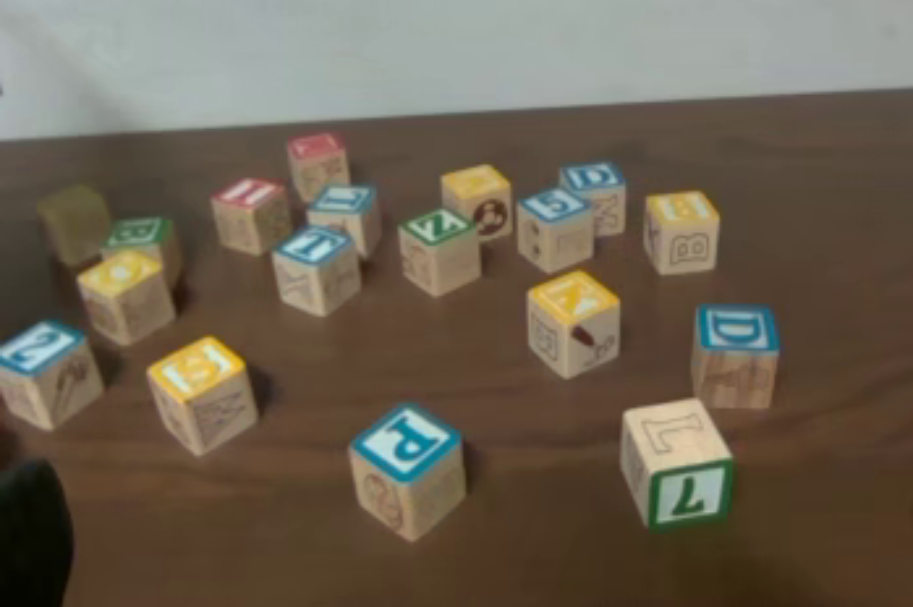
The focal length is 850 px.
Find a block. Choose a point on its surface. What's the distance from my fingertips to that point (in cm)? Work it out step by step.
Where the fingertips would meet: at (487, 538), depth ~ 9.5 cm
Block: at (406, 451), depth ~ 29.5 cm
Forward = object depth - fingertip depth = 29.5 - 9.5 = 20.0 cm
Right of the fingertips ~ -2.8 cm
Down from the fingertips ~ 4.3 cm
Straight-line distance = sqrt(forward**2 + right**2 + down**2) = sqrt(20.0**2 + (-2.8)**2 + 4.3**2) = 20.6 cm
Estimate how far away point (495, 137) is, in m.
0.590
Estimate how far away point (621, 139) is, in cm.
57.7
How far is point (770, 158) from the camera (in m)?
0.544
